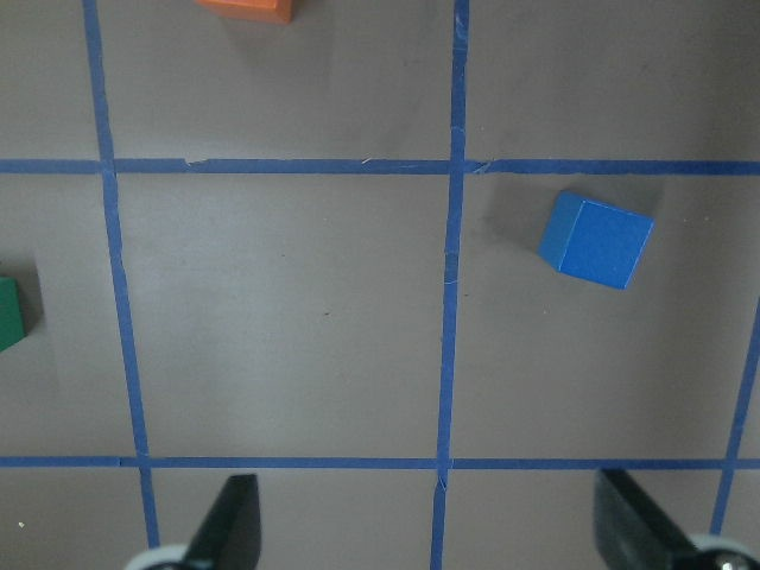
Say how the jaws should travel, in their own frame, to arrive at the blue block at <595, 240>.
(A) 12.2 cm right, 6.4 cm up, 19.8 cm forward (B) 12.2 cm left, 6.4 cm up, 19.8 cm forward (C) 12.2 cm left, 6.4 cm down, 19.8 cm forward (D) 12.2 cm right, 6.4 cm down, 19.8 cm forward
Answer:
(A) 12.2 cm right, 6.4 cm up, 19.8 cm forward
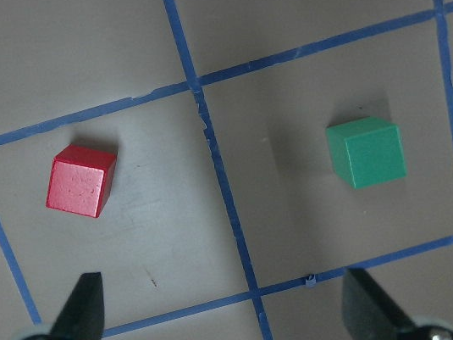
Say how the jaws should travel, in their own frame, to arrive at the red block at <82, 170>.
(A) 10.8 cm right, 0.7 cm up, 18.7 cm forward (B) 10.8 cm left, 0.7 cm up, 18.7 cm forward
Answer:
(B) 10.8 cm left, 0.7 cm up, 18.7 cm forward
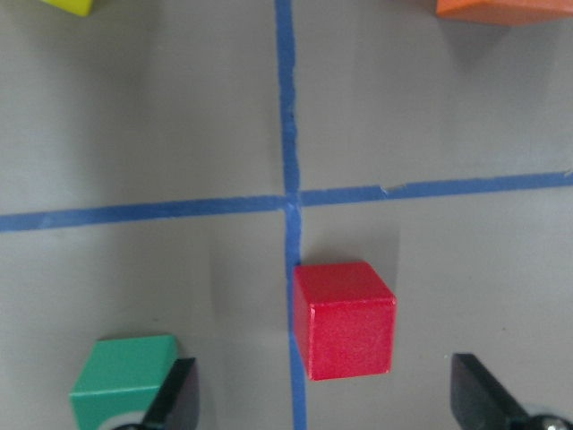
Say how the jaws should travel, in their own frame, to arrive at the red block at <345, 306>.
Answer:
1.7 cm right, 0.3 cm up, 5.9 cm forward
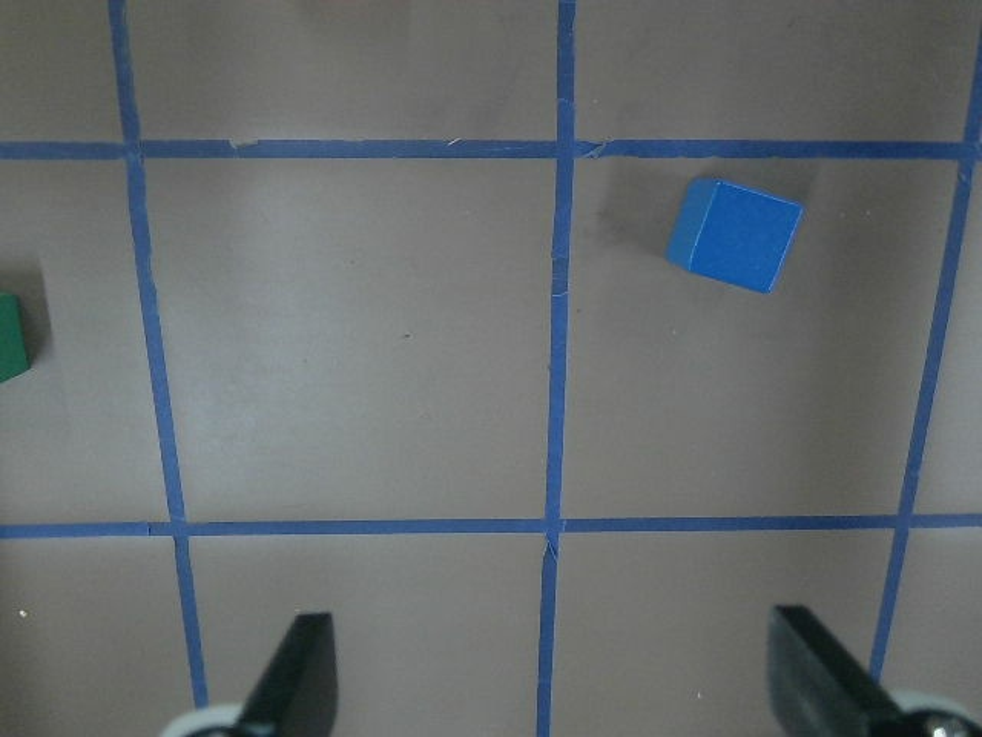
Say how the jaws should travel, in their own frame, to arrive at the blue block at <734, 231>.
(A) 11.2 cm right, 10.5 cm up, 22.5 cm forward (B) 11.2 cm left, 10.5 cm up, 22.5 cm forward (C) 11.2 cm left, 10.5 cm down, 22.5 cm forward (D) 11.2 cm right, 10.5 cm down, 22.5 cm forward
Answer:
(A) 11.2 cm right, 10.5 cm up, 22.5 cm forward
